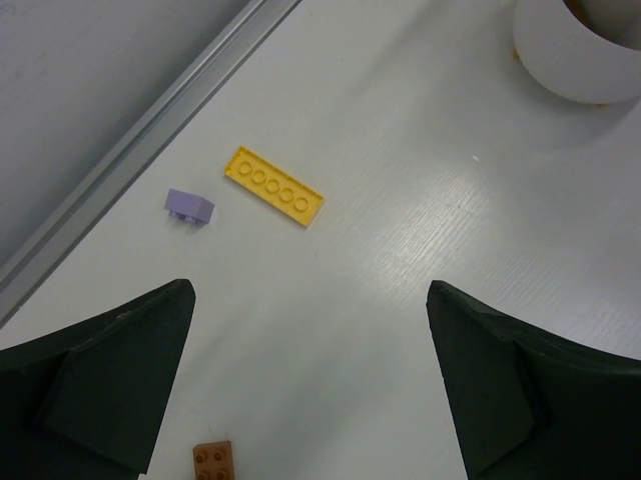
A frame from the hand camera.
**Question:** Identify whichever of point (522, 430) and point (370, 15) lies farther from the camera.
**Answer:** point (370, 15)

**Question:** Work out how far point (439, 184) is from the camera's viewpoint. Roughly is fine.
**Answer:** 356 millimeters

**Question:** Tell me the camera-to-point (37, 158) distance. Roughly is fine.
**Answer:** 365 millimeters

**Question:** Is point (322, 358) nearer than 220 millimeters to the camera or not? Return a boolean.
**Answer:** false

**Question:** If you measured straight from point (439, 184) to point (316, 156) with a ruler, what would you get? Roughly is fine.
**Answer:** 116 millimeters

